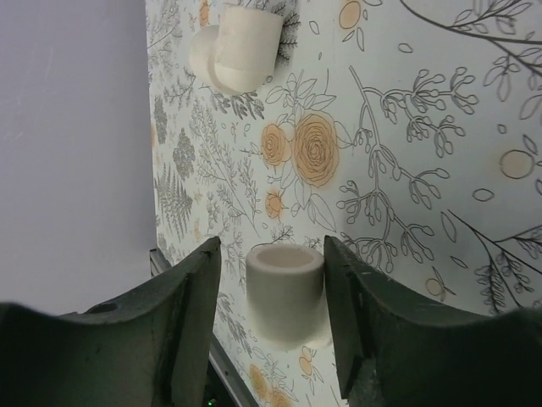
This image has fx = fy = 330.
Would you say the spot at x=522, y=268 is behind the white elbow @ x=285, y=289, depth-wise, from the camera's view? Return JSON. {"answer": false}
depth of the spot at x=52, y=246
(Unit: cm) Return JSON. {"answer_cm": 49.6}
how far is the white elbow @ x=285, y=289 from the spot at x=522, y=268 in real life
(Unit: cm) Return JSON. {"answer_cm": 8.1}
